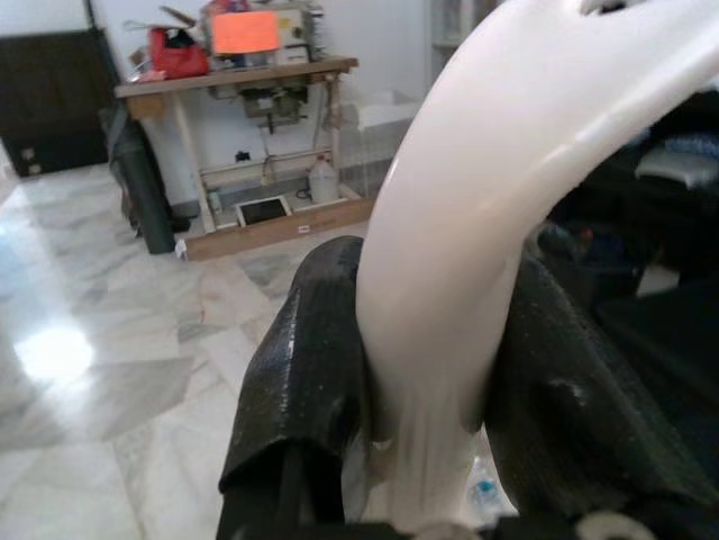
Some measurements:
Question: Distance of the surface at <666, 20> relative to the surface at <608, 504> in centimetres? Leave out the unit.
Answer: 7.1

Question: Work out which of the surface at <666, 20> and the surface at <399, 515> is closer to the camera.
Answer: surface at <666, 20>

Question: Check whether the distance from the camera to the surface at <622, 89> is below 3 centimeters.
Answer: no

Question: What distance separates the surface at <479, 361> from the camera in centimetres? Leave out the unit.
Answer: 6.2

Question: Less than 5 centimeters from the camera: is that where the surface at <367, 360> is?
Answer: no

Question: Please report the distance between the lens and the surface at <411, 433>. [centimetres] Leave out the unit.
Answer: 7.0

